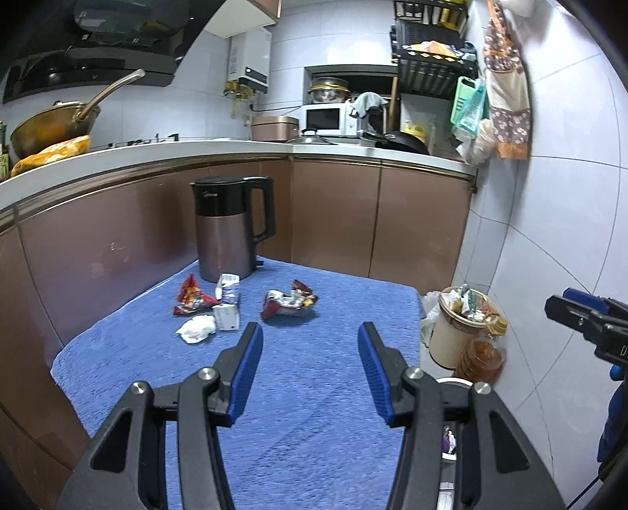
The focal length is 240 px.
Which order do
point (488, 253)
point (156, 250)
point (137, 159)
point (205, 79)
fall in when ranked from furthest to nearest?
point (205, 79)
point (488, 253)
point (156, 250)
point (137, 159)

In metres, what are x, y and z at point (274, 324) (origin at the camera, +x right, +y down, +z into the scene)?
(-0.065, 0.110, 0.427)

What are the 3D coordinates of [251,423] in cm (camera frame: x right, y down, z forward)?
(-7.2, 19.5, 24.1)

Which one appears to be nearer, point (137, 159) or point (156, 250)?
point (137, 159)

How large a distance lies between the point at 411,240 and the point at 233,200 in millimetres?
905

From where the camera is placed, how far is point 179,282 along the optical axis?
1.760ft

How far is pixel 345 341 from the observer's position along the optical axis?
38.7 centimetres

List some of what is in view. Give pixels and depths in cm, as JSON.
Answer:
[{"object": "torn-open red-and-silver wrapper", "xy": [288, 303], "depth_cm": 47.3}, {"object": "kettle", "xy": [232, 227], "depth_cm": 51.7}, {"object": "tabletop", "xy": [314, 392], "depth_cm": 29.3}]

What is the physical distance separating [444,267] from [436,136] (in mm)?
861

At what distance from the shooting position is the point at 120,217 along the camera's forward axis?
1.293ft

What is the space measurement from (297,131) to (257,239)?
46.90 inches

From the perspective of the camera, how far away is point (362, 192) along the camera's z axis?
3.615 feet

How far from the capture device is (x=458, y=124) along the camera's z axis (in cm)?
68.1

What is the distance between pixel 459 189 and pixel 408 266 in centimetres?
47.2

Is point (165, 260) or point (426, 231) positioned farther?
point (426, 231)

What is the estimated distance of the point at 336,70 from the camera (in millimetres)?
1393

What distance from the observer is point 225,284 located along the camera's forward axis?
18.70 inches

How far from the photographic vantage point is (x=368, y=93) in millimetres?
1123
